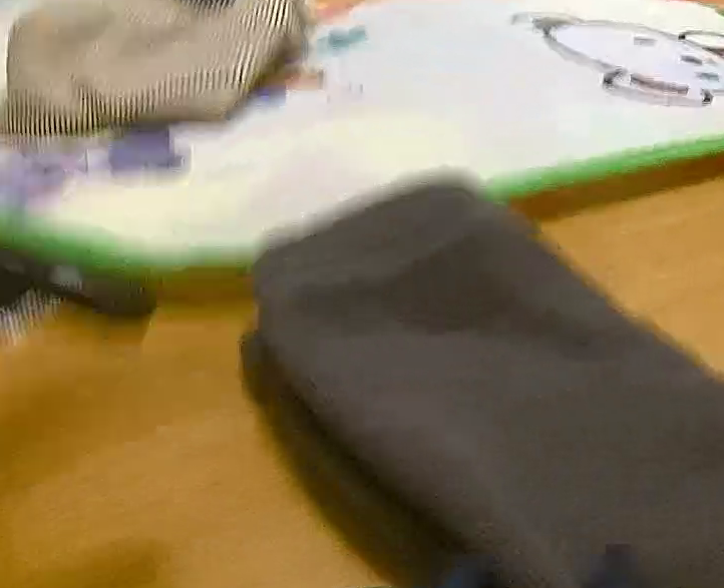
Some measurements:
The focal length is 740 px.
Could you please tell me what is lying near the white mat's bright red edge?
The mat's edge is actually green; dark cloth is near it.
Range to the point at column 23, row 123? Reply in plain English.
Seen from the camera, the point at column 23, row 123 lies at a depth of 18.7 inches.
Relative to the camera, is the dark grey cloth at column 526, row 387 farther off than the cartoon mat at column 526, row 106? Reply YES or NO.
NO
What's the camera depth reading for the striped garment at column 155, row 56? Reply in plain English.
In camera coordinates, the striped garment at column 155, row 56 has a depth of 19.0 inches.
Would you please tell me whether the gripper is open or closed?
I'm sorry, but the gripper can't be seen clearly enough in this photo to tell.
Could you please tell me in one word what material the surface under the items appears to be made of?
Wood
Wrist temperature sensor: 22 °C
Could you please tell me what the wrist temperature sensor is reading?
It reads 22 °C.
